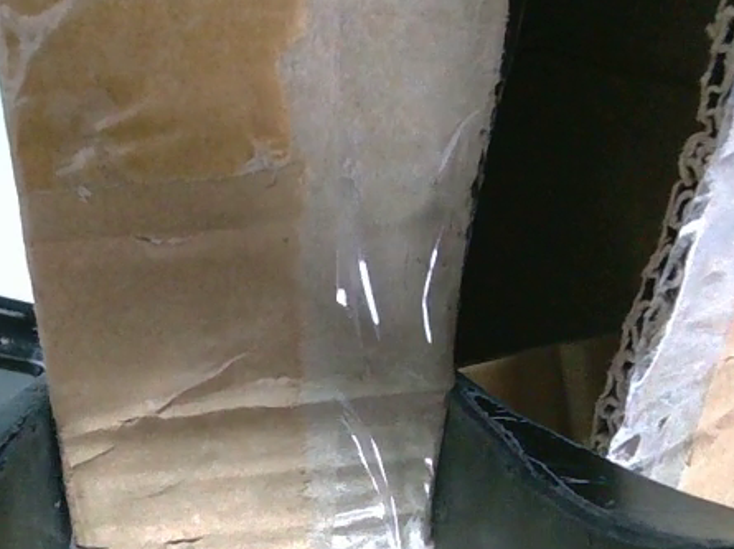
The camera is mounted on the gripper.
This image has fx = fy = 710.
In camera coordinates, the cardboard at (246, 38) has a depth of eight centimetres.
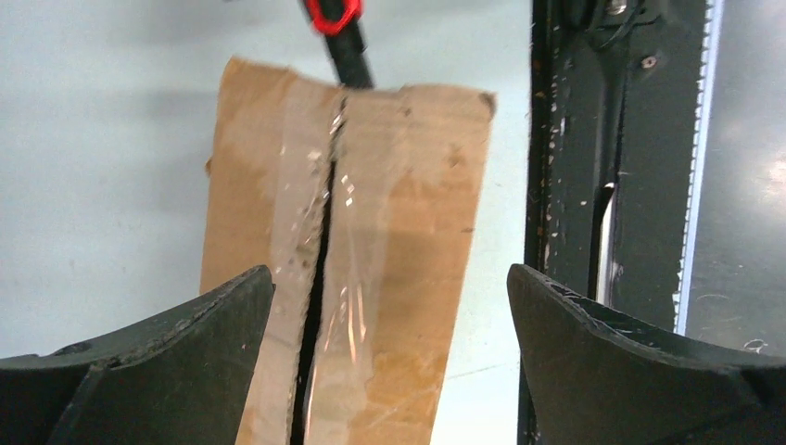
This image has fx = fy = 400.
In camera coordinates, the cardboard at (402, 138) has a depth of eighteen centimetres.
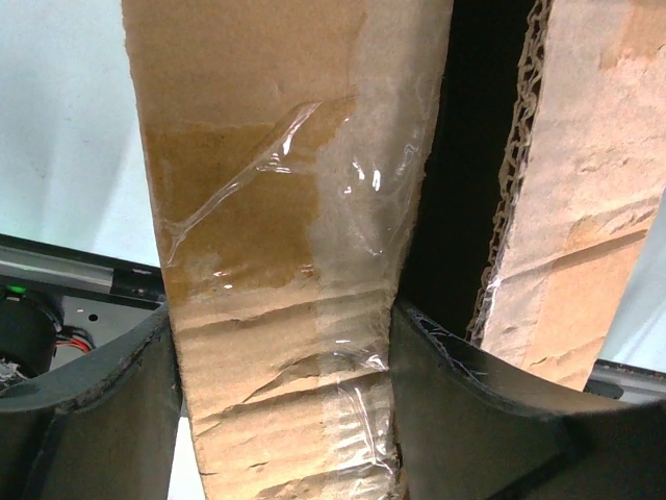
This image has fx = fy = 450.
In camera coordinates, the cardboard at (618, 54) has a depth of ten centimetres.
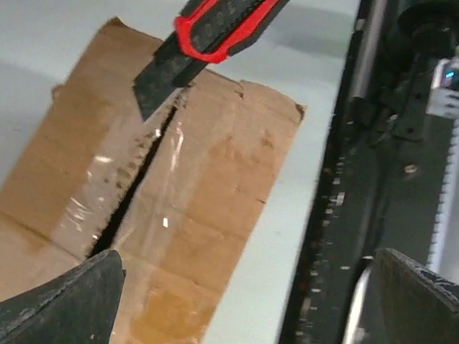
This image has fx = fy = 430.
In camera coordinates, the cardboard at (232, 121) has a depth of twenty-four centimetres.
